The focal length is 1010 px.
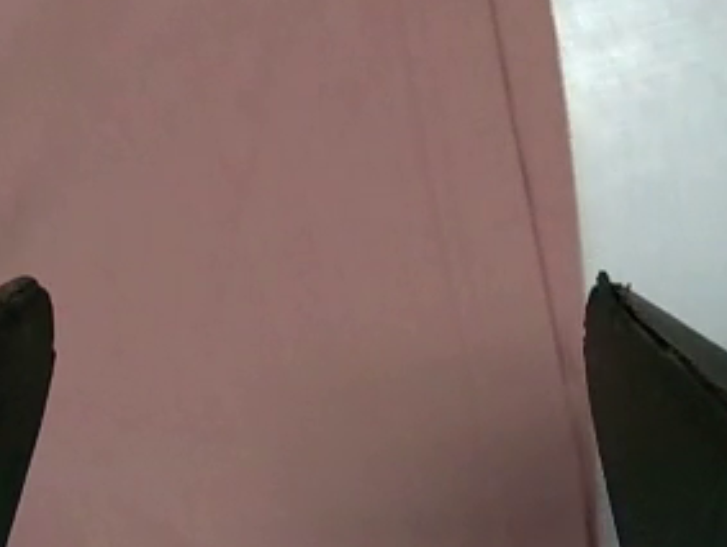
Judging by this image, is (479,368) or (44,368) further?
(479,368)

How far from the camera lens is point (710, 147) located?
264mm

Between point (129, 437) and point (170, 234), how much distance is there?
0.205 ft

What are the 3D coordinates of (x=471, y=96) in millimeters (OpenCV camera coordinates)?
(30, -49, 277)

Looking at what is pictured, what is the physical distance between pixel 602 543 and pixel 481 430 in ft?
0.14

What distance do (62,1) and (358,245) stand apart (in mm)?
120

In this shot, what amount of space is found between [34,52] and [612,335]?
23.1cm

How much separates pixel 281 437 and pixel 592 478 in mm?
88

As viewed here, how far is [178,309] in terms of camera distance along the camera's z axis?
0.30 m

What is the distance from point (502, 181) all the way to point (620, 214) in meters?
0.03

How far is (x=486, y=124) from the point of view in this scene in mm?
276

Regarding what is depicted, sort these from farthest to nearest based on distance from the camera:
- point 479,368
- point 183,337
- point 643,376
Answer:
1. point 183,337
2. point 479,368
3. point 643,376

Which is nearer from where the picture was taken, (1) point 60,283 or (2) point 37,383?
(2) point 37,383

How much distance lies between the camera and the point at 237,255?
29.6 cm

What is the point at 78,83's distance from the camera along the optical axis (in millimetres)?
304

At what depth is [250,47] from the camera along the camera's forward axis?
0.29 metres

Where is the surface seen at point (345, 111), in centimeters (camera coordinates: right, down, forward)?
(-0.5, -4.6, 28.6)

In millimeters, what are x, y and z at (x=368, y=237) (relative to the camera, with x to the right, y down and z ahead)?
(1, -11, 287)

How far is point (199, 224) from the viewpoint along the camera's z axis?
0.30m

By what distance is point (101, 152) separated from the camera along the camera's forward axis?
30.4cm

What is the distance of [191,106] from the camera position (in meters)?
0.30

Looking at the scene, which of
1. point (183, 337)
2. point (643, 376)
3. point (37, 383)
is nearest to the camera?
point (643, 376)
